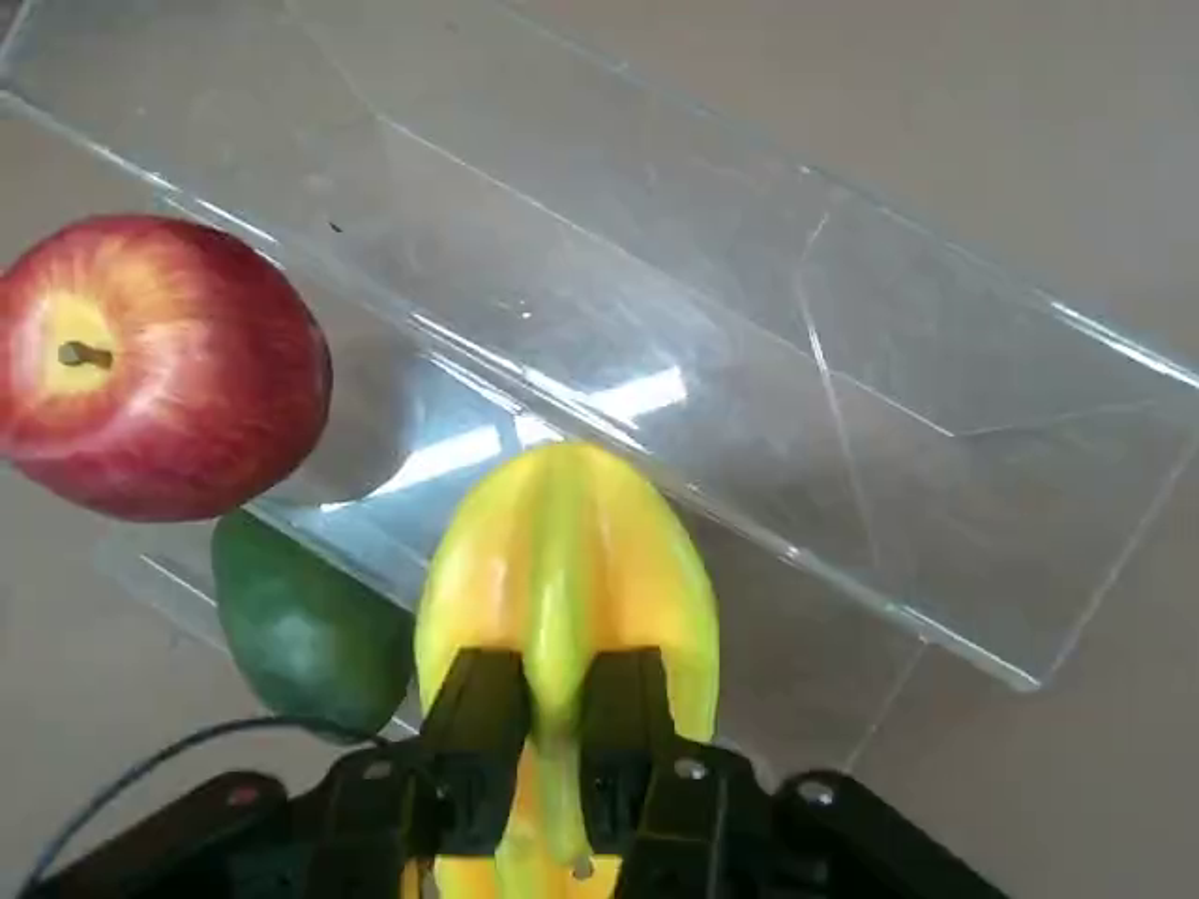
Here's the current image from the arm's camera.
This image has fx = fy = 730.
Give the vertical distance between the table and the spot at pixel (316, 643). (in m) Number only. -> 0.085
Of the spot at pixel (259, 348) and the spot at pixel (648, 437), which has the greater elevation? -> spot at pixel (259, 348)
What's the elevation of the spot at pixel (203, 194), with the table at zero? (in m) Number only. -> 0.000
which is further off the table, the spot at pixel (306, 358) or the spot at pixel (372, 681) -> spot at pixel (306, 358)
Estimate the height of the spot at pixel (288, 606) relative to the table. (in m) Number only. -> 0.084
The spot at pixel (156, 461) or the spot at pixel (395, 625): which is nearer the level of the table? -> spot at pixel (395, 625)
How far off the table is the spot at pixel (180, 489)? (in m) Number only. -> 0.154
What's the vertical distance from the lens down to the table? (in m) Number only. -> 0.312
